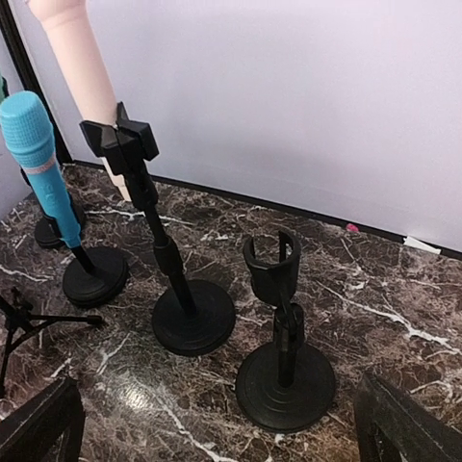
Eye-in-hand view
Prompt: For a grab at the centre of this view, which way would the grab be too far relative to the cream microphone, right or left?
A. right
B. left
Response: A. right

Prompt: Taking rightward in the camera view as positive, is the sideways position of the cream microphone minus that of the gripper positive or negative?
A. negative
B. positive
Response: A. negative

